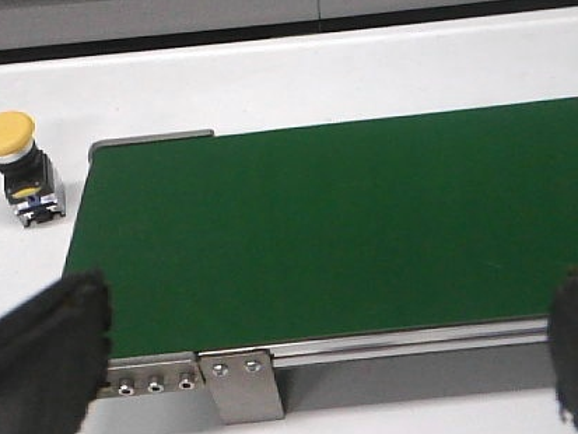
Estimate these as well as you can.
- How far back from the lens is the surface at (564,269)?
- About 13.3 inches
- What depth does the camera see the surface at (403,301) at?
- About 13.3 inches
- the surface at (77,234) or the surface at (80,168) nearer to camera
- The surface at (77,234)
